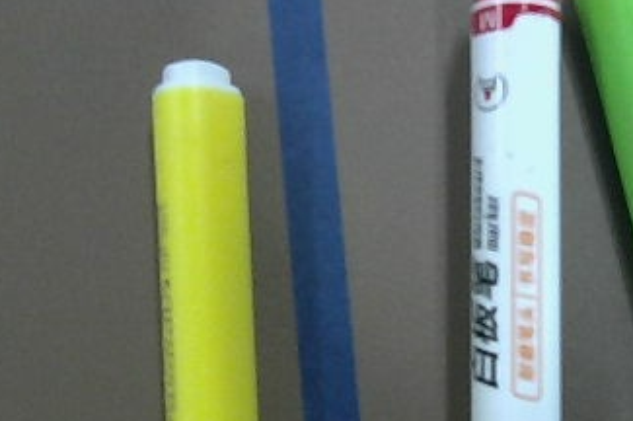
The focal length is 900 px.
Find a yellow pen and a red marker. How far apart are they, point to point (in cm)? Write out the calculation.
Yellow pen: pixel (195, 106), depth: about 15.6 cm
Red marker: pixel (517, 22), depth: about 14.5 cm
Offset in the image plane: about 5.6 cm
Depth offset = 15.6 - 14.5 = 1.1 cm
Straight-line distance = sqrt(offset in the image plane^2 + depth offset^2) = sqrt(5.6^2 + 1.1^2) = 5.7 cm
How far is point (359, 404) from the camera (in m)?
0.165
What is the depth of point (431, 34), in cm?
17.2
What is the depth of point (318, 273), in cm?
16.7
